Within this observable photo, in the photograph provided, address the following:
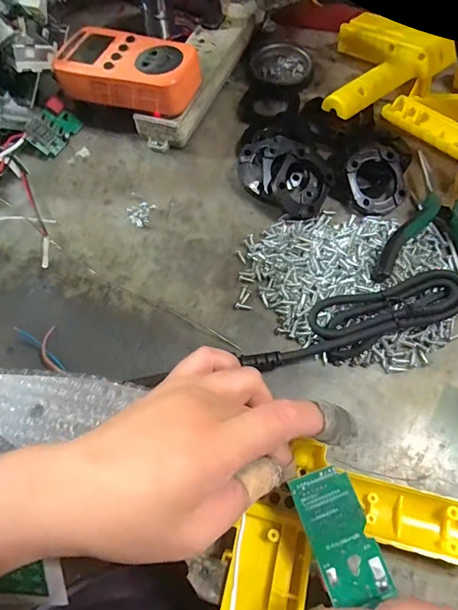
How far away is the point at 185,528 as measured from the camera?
0.595 feet

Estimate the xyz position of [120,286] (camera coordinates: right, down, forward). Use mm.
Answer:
(-88, -15, 324)

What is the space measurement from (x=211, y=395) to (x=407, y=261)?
211 mm

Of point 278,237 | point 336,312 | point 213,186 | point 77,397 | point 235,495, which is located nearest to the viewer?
point 235,495

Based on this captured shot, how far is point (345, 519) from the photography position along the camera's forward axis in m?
0.212

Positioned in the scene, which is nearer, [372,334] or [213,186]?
[372,334]

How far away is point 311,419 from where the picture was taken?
0.626ft

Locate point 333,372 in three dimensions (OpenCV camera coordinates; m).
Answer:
(0.076, 0.049, 0.290)

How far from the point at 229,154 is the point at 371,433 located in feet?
0.930

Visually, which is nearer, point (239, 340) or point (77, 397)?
point (77, 397)

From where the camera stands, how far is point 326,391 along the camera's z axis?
0.931ft

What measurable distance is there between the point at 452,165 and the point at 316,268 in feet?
0.634

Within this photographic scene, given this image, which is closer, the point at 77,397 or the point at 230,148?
the point at 77,397

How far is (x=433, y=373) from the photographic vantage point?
0.292 meters

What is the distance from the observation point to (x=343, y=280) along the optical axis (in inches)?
11.93

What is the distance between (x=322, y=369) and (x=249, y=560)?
13.1 cm

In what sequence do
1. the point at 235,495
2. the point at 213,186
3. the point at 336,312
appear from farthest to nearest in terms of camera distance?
1. the point at 213,186
2. the point at 336,312
3. the point at 235,495

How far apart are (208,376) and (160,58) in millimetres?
298

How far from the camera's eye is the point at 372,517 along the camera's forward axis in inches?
9.11

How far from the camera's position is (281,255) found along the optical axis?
0.325m

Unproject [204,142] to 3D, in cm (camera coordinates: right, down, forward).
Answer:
(-2.5, -16.6, 40.4)

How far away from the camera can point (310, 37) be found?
49.2 cm

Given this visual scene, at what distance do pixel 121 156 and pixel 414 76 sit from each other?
1.028 ft
